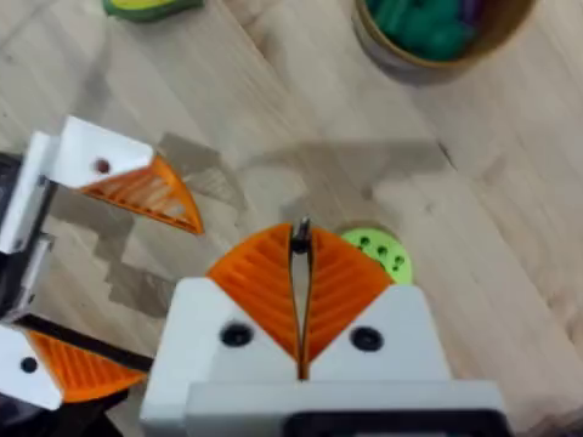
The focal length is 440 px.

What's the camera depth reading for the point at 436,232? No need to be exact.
Looks like 45 cm.
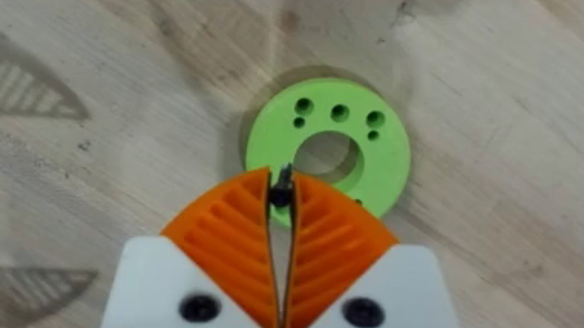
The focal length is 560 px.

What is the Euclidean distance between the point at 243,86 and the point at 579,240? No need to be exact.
About 23 cm apart.
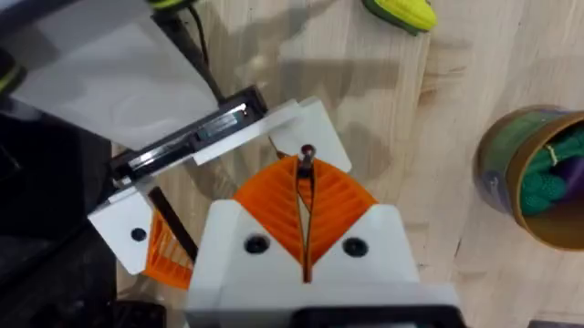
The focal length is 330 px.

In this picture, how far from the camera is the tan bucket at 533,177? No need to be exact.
About 34 cm.
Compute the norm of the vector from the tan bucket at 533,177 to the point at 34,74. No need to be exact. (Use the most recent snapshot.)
About 41 cm, straight-line.
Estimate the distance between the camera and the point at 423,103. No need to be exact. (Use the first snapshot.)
About 43 cm.
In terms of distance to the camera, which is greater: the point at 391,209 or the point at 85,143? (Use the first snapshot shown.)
That's the point at 391,209.
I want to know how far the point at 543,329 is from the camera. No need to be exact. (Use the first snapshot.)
It's roughly 47 cm from the lens.
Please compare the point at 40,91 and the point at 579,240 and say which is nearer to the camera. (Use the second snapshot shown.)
The point at 40,91 is nearer the lens.
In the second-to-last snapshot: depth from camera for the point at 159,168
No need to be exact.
Estimated at 32 cm.
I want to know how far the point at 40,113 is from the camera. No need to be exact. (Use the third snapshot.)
Close to 127 cm.
